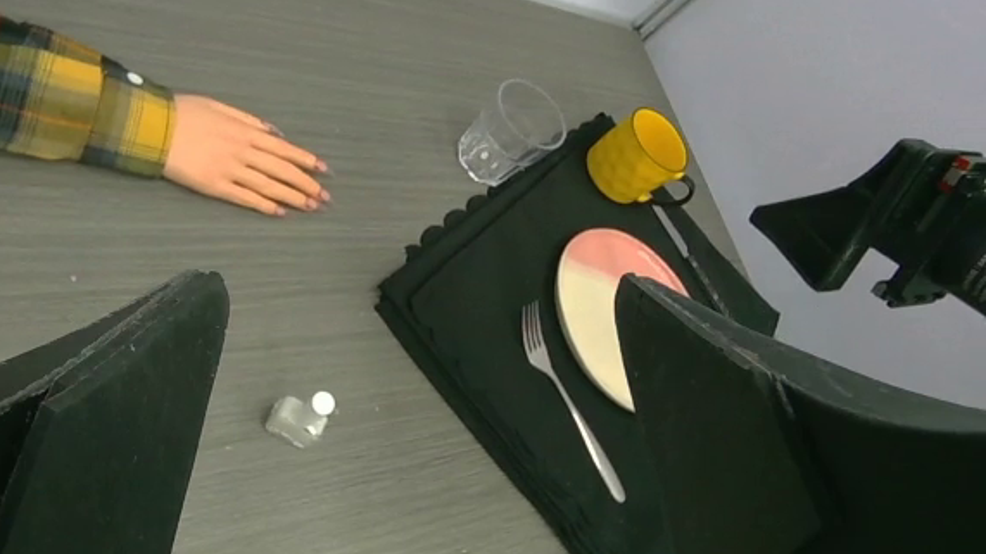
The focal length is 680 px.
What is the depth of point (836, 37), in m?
0.865
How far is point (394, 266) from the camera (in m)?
0.604
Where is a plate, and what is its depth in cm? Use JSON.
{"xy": [600, 256], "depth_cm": 73.7}
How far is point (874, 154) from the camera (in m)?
0.813
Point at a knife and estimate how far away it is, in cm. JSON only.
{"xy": [672, 233], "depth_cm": 84.4}
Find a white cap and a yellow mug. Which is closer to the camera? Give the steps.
White cap: pixel (323, 402), depth ≈ 43.9 cm
Yellow mug: pixel (638, 156), depth ≈ 75.5 cm
Depths: 43.9 < 75.5
Closer to the camera: white cap
